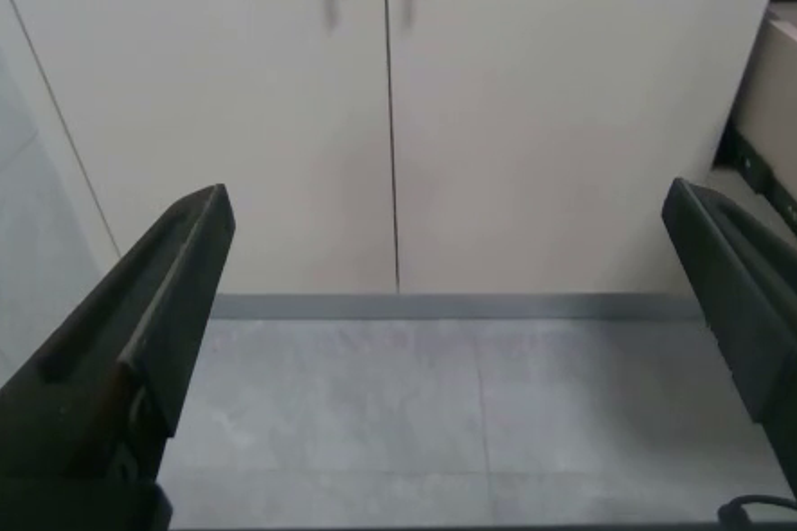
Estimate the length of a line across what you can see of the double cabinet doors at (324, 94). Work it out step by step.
Real span ≈ 80.3 cm
Opposite edges: (54, 94), (733, 94)
Apparent span = 733 - 54 = 679 px
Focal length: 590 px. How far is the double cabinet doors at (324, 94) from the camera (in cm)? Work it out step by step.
Distance from the camera = focal length · real span / apparent span = 590 · 80.3 / 679 = 69.8 cm
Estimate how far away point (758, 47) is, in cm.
67.7
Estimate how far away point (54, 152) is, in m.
0.73
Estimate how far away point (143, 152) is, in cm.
73.3
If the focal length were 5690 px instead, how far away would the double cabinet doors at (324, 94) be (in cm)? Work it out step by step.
Distance from the camera = focal length · real span / apparent span = 5690 · 80.3 / 679 = 672.9 cm
